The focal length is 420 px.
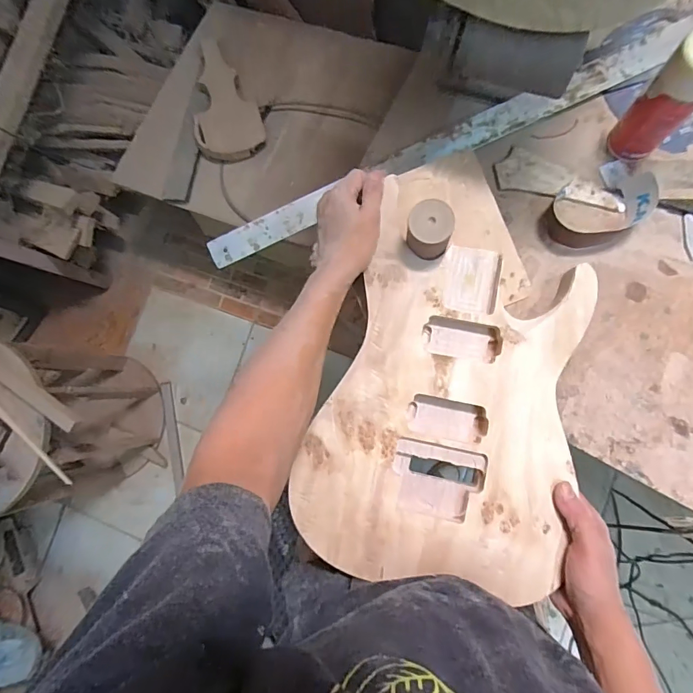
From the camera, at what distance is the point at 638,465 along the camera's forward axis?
1.906ft

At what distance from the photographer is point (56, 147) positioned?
1.18m

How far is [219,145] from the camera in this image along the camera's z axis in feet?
3.53

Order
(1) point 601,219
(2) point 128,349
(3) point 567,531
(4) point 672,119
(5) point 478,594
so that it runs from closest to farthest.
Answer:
(5) point 478,594 < (3) point 567,531 < (4) point 672,119 < (1) point 601,219 < (2) point 128,349

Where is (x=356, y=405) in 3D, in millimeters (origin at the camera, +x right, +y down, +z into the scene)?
(11, 64, 464)

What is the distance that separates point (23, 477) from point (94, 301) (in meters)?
0.74

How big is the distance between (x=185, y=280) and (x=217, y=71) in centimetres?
63.6

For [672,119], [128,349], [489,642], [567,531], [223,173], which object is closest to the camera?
[489,642]

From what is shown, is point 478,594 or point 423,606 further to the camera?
point 478,594

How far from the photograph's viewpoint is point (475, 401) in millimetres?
449

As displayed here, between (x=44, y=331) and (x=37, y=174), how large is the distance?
526 millimetres

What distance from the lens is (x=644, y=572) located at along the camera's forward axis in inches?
47.91

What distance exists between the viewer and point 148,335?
1434mm

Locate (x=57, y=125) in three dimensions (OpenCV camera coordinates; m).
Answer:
(-0.784, -0.599, 1.149)

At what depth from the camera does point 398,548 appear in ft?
1.46

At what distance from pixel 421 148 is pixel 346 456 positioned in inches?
18.10

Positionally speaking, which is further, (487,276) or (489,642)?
(487,276)

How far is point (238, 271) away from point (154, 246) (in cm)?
34.3

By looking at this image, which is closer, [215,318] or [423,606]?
[423,606]

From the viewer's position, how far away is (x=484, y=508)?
43.6cm

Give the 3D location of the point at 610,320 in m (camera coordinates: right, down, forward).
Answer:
(0.375, -0.036, 0.601)

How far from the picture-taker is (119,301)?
149.8cm

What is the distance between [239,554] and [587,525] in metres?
0.35
